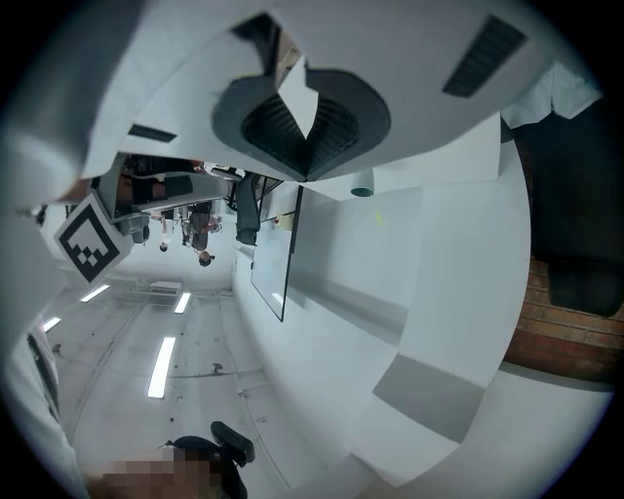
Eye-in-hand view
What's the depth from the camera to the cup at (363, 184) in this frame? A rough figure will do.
about 42cm
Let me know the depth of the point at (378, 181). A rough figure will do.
about 56cm
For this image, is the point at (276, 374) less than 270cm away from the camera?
yep
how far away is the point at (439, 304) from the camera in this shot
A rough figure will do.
about 42cm
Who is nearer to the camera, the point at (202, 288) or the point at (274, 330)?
the point at (274, 330)
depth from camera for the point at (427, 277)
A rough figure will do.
about 47cm
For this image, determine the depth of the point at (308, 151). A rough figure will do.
about 10cm
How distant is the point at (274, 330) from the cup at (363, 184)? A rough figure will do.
about 177cm
